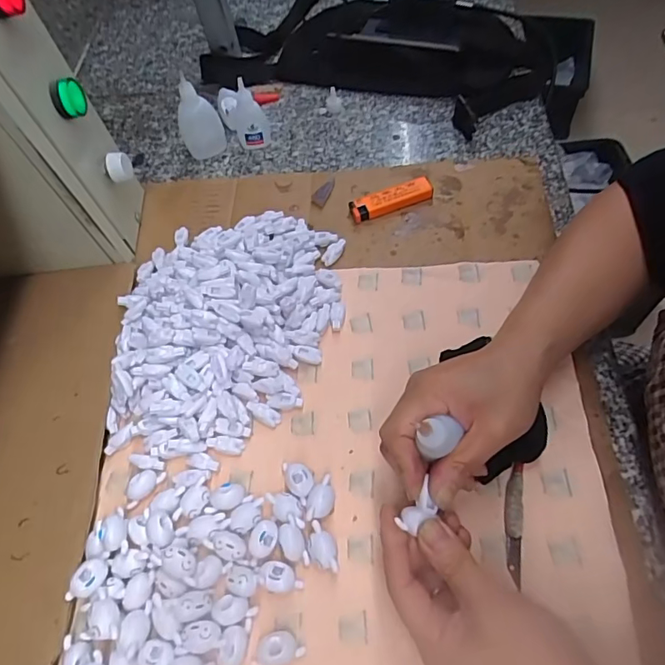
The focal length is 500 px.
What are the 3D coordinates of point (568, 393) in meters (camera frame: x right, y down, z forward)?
(0.177, 0.046, 0.374)

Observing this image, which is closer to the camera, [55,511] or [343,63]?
[55,511]

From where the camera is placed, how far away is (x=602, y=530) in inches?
12.76

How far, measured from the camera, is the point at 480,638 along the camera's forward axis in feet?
0.820

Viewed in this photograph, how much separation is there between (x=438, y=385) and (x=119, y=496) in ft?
0.832

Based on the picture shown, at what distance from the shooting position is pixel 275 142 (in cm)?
55.4

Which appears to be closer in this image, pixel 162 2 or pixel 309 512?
pixel 309 512

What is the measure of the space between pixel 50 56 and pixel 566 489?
48.6 cm

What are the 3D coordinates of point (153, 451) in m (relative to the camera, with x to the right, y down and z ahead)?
(-0.134, 0.089, 0.374)

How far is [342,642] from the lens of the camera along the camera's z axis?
0.309 metres

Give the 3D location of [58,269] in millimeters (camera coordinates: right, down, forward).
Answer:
(-254, -58, 465)

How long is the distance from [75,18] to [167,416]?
67.1cm

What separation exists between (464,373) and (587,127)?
1.322 meters

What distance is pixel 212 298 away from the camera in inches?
16.04

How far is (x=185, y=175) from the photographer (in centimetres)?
54.5

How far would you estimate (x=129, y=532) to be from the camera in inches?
13.52

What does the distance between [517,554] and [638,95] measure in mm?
1412

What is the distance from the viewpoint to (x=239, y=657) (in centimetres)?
30.1

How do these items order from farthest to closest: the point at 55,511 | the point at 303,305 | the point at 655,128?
the point at 655,128
the point at 303,305
the point at 55,511

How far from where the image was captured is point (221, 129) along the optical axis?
0.549m

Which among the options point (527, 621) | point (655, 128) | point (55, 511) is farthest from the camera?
point (655, 128)

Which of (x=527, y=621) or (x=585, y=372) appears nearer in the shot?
(x=527, y=621)

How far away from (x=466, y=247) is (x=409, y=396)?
0.211m
